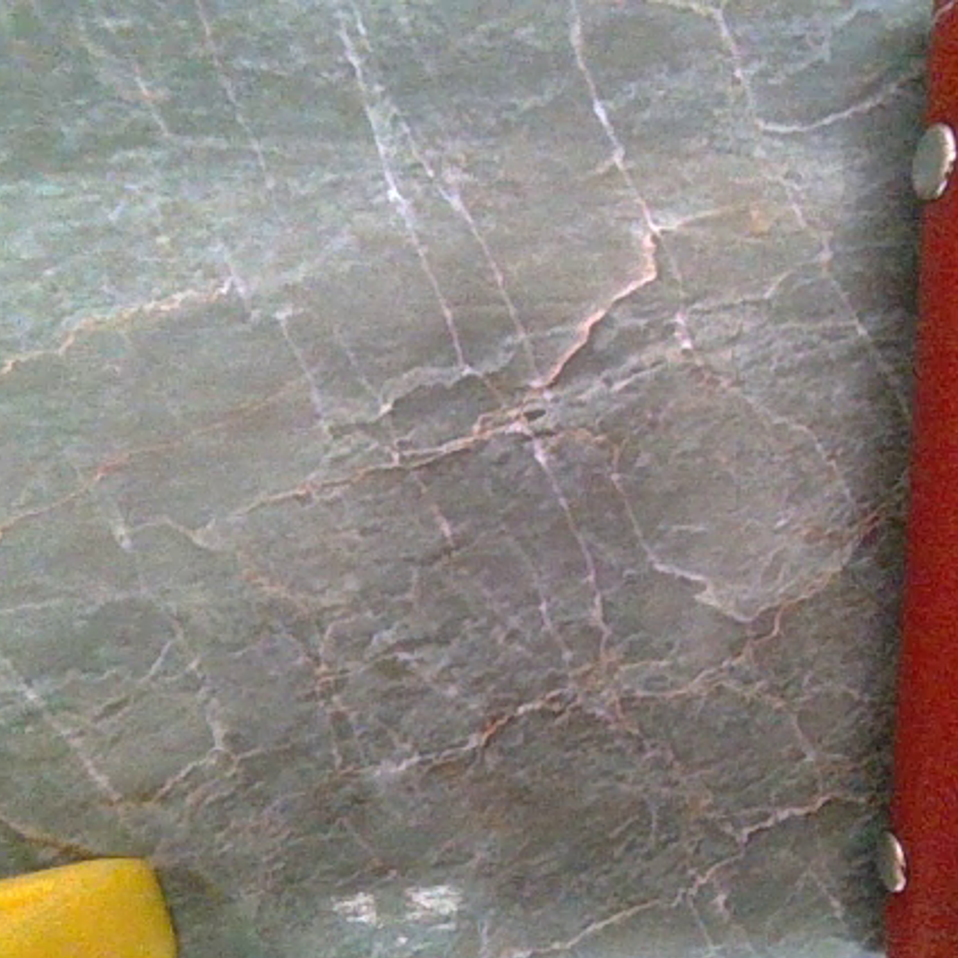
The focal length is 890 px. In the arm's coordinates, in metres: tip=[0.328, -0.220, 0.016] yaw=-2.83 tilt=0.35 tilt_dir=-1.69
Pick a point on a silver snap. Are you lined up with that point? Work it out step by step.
Silver snap: pixel (936, 152)
Where the gripper would land: (580, 853)
Error right in the image ≈ 0.032 m
Error up in the image ≈ 0.071 m
Image right, in the arm's axes = (cos(yaw), sin(yaw)) = (cos(-2.83), sin(-2.83)) = (-0.952, -0.307)
Image up, in the arm's axes = (-sin(yaw), cos(yaw)) = (0.307, -0.952)
Move = error right × image right + error up × image up = 0.032 × (-0.952, -0.307) + 0.071 × (0.307, -0.952) = (-0.009, -0.077) m
Target = tip + move = (0.328, -0.220) + (-0.009, -0.077) = (0.319, -0.297) m
Length of the move = √((-0.009)² + (-0.077)²) = 0.078 m
Lined up (within 0.02 m)? 0.078 ≥ 0.02, so no
